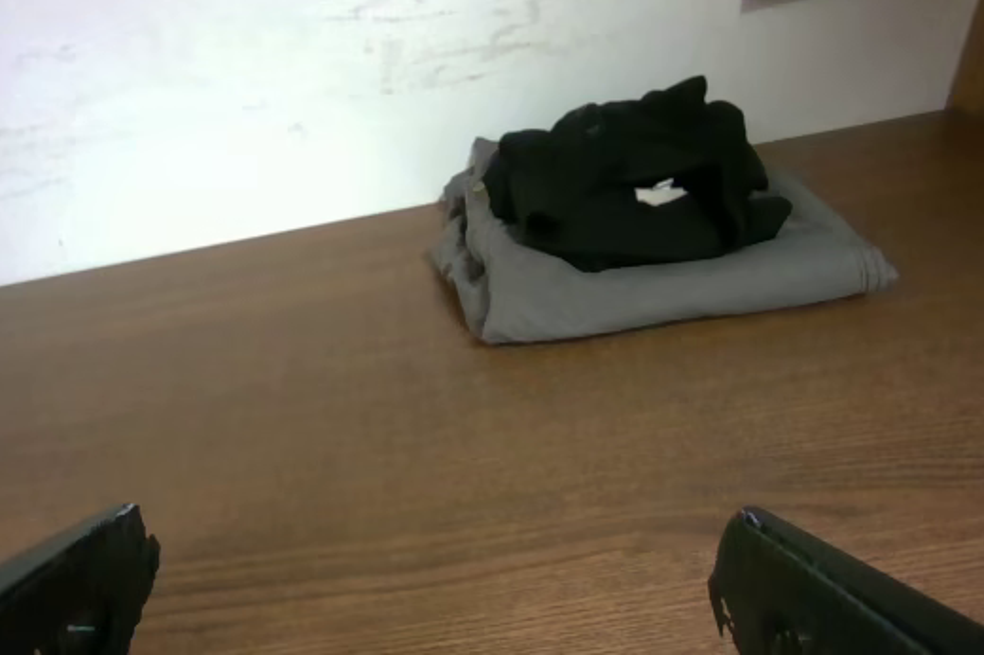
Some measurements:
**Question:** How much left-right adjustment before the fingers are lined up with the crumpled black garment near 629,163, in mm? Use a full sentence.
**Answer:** For the fingers to line up with the crumpled black garment near 629,163, the hand should shift 138 mm right.

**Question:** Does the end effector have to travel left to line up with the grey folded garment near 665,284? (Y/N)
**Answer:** N

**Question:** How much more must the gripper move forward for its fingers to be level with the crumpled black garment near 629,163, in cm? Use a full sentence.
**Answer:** In the gripper's forward direction, the gap from the tips to the crumpled black garment near 629,163 measures 37.5 cm.

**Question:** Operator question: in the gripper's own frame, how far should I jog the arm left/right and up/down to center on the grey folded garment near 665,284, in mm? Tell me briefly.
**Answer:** Move 143 mm right and 72 mm down.

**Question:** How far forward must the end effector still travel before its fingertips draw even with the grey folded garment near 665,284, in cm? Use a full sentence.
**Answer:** The approach-axis offset between the TCP and the grey folded garment near 665,284 is 28.5 cm.

